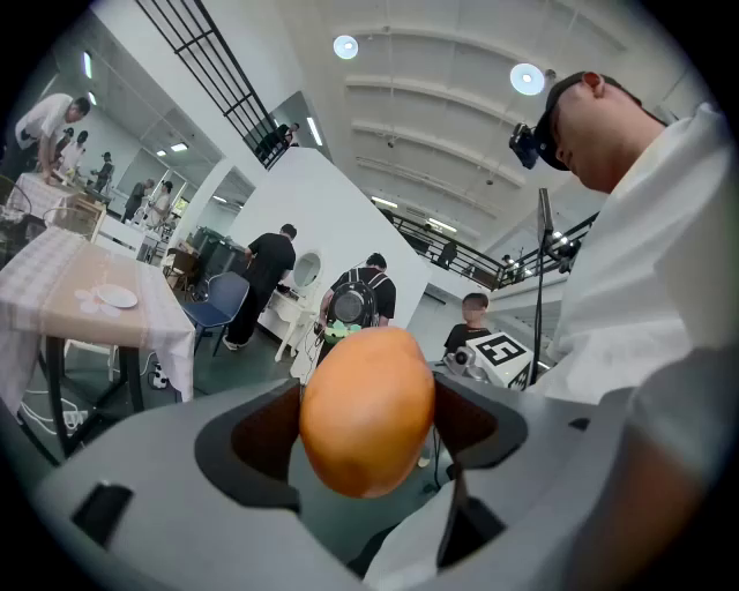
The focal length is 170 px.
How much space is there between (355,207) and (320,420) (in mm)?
3013

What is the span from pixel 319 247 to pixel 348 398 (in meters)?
2.84

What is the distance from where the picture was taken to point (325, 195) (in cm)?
274.8

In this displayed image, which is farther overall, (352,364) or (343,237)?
(343,237)

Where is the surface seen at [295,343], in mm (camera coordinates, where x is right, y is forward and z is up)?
(-958, 2100, -641)

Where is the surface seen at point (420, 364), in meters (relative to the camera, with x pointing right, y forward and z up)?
(0.024, 0.078, -0.033)

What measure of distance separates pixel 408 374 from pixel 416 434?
0.03 m

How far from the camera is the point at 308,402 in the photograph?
2.70 inches

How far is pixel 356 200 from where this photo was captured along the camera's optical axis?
8.818 feet

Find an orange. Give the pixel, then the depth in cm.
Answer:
(367,410), 6.0 cm

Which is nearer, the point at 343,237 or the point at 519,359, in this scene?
the point at 519,359

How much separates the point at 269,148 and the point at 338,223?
8.622 ft

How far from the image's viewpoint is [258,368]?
1.56 m

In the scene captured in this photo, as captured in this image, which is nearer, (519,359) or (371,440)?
(371,440)

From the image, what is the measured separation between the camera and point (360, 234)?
2.64 meters

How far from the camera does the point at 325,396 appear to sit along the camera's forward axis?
0.07 metres

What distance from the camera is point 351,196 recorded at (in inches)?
106.34

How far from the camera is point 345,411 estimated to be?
0.06 metres
